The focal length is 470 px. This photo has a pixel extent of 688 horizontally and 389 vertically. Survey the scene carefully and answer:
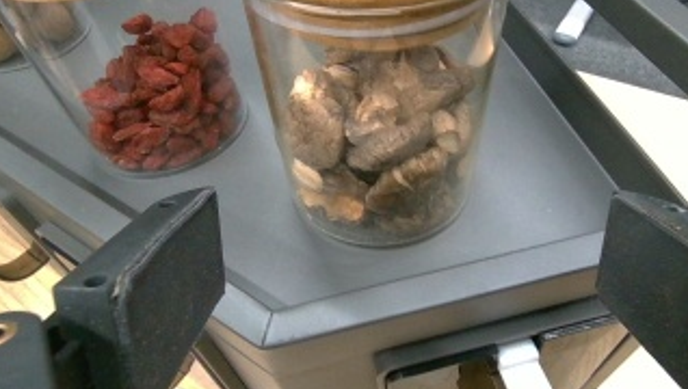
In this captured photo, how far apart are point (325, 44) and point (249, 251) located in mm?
81

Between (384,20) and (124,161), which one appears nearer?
(384,20)

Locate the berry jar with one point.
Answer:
(154,83)

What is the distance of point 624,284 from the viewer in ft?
0.277

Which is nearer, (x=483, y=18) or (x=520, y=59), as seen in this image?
(x=483, y=18)

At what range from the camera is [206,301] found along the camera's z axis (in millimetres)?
92

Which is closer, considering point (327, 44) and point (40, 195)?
point (327, 44)

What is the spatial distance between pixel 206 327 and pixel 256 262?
2.4cm

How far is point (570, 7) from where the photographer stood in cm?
156.3

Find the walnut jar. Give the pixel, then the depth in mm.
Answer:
(377, 124), 113 mm

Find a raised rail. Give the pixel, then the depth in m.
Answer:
[667,50], 0.125 m

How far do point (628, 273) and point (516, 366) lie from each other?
6.5 cm

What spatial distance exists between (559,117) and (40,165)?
18.9 cm

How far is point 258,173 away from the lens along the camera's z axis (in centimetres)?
17.7

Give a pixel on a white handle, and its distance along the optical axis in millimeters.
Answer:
(522,379), 135 millimeters

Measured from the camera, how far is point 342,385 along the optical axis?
14.5cm

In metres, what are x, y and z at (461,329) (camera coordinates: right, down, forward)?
(0.034, 0.039, 0.134)

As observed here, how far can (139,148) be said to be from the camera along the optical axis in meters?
0.168

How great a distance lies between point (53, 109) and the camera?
8.42 inches

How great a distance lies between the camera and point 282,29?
0.323 feet

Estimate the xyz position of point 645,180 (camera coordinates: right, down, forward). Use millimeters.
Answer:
(96, -4, 144)
